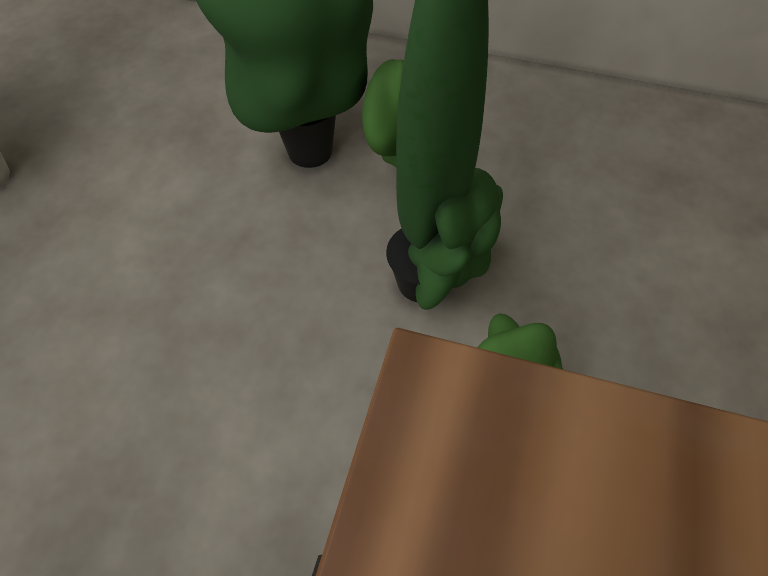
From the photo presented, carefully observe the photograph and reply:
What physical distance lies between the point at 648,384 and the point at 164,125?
2152 mm

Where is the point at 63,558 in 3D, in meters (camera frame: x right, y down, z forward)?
(-0.874, 0.737, 1.573)

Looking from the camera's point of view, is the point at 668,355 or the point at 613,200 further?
the point at 613,200

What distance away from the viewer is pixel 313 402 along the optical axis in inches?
71.43

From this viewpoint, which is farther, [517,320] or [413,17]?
[517,320]

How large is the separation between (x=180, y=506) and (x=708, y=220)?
6.900 feet

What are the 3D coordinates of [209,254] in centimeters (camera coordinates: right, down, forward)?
(-64.1, -12.3, 211.9)

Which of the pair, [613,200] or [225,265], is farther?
[613,200]

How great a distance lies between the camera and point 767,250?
2136 mm

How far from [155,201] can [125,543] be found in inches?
49.14

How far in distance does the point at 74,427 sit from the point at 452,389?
187.2cm

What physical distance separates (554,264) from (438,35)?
3.850 ft

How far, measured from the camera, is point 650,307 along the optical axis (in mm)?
2003

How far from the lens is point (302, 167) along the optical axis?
7.723 feet

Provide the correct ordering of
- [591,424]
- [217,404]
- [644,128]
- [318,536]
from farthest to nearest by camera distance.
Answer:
1. [644,128]
2. [217,404]
3. [318,536]
4. [591,424]

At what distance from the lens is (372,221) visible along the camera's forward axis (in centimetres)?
220.4

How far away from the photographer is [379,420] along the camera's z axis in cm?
21.3

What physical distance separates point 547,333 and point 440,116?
609 millimetres

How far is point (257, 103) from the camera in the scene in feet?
6.289

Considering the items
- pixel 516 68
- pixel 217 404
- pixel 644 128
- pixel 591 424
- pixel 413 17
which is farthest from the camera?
pixel 516 68

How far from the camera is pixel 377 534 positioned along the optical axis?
19.2 cm

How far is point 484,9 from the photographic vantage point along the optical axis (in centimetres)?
114.6

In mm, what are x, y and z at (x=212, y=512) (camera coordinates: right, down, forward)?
(-487, 637, 1638)
